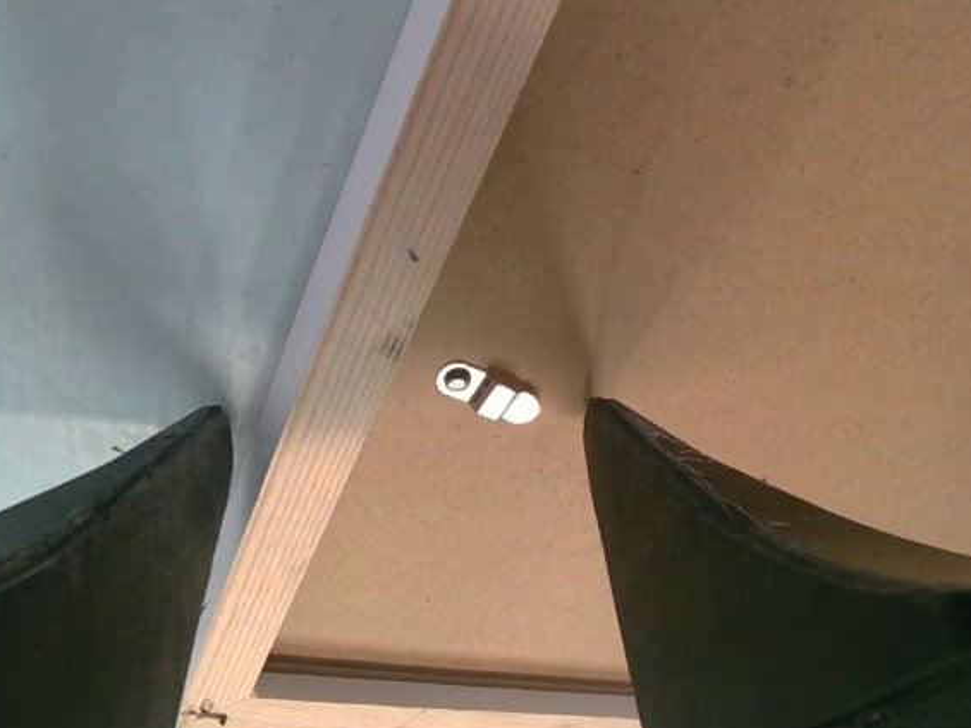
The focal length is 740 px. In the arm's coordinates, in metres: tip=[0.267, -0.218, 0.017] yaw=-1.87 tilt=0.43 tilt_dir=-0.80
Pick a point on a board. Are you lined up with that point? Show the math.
Board: at (794, 174)
Spot straight below the gripper: (392, 391)
Offset right in the picture ≈ 0.085 m
Offset up in the picture ≈ 0.043 m
Picture right, in the arm's axes = (cos(yaw), sin(yaw)) = (cos(-1.87), sin(-1.87)) = (-0.295, -0.956)
Picture up, in the arm's axes = (-sin(yaw), cos(yaw)) = (0.956, -0.295)
Move = offset right × picture right + offset up × picture up = 0.085 × (-0.295, -0.956) + 0.043 × (0.956, -0.295) = (0.016, -0.094) m
New position = tip + move = (0.267, -0.218) + (0.016, -0.094) = (0.283, -0.312) m
Distance to move = √(0.016² + (-0.094)²) = 0.095 m
Lined up (within 0.02 m)? 0.095 ≥ 0.02, so no
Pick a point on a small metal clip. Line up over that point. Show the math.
Small metal clip: at (488, 392)
Spot straight below the gripper: (392, 391)
Offset right in the picture ≈ 0.021 m
Offset up in the picture ≈ -0.002 m
Picture right, in the arm's axes = (cos(yaw), sin(yaw)) = (cos(-1.87), sin(-1.87)) = (-0.295, -0.956)
Picture up, in the arm's axes = (-sin(yaw), cos(yaw)) = (0.956, -0.295)
Move = offset right × picture right + offset up × picture up = 0.021 × (-0.295, -0.956) + (-0.002) × (0.956, -0.295) = (-0.008, -0.019) m
New position = tip + move = (0.267, -0.218) + (-0.008, -0.019) = (0.259, -0.237) m
Distance to move = √((-0.008)² + (-0.019)²) = 0.021 m
Lined up already (within 0.02 m)? 0.021 ≥ 0.02, so no
